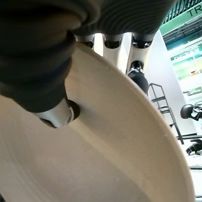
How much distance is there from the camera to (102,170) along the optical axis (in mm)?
139

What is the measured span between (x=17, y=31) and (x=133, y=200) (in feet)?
0.49

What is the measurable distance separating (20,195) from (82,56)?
0.556 feet

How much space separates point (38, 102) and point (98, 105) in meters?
0.05

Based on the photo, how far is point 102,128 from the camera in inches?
4.80

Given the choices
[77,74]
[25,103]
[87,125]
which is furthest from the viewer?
[87,125]

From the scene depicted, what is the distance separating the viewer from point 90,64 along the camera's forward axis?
0.264 ft

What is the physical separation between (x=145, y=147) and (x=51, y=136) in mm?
99

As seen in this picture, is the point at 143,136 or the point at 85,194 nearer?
the point at 143,136

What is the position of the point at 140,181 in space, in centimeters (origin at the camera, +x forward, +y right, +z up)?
(11.9, 3.3, -6.8)

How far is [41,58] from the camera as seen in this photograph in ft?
0.17

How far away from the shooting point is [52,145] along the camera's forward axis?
0.15 meters

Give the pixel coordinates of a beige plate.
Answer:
(87,175)

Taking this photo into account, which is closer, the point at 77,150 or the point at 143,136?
the point at 143,136

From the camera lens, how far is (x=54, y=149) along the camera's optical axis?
153mm

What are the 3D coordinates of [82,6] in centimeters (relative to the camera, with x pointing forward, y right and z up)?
(5.1, -0.7, 3.3)

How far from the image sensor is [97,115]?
115 millimetres

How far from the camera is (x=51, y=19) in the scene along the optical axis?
47 millimetres
